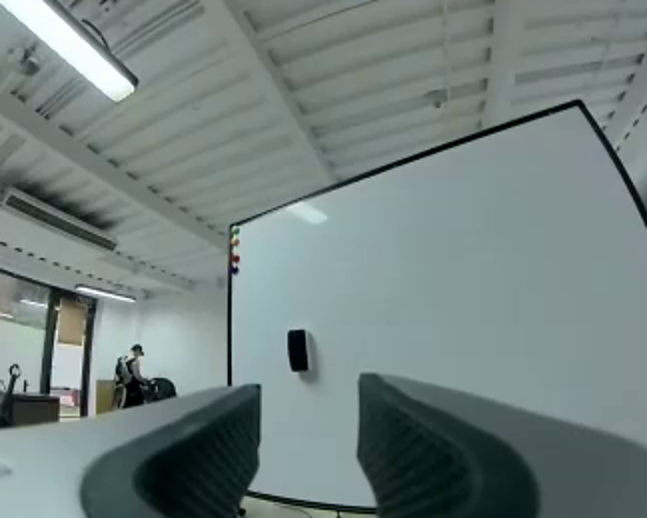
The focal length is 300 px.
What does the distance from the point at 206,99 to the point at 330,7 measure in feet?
3.466

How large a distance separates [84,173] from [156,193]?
2.729 ft

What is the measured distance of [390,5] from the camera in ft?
4.497

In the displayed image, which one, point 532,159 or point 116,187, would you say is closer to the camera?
point 532,159

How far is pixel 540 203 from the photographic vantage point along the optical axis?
0.632 metres

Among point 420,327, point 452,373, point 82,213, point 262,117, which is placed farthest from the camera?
point 82,213

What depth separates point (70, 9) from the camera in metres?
0.876

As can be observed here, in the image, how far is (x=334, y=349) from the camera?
2.576ft

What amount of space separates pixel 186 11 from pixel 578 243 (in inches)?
78.40

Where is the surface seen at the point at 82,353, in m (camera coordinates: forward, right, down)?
(4.798, -4.609, 1.931)

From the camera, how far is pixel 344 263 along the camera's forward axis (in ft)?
2.754

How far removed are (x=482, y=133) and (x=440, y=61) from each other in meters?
1.494

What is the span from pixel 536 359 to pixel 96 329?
6613 millimetres

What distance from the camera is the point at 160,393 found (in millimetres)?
2088

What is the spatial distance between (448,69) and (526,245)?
1.852 meters

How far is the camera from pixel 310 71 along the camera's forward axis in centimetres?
178.1

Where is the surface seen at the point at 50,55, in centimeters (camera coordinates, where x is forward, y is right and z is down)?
(122.0, -172.0, -125.1)

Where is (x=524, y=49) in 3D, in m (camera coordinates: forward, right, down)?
(1.654, 1.475, -1.464)

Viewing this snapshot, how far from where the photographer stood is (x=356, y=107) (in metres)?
2.143

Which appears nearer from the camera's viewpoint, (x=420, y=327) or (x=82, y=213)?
(x=420, y=327)

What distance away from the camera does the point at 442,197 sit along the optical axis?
0.756 meters

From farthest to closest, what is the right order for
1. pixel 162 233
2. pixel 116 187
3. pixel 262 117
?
pixel 162 233, pixel 116 187, pixel 262 117

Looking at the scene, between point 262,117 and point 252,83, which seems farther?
point 262,117
